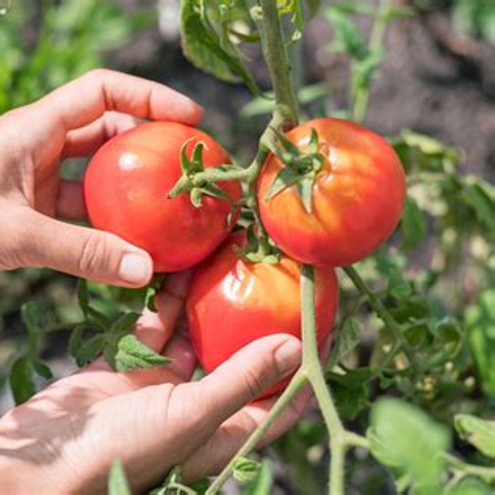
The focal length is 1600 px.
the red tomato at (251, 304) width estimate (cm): 7.2
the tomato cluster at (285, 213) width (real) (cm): 14.4
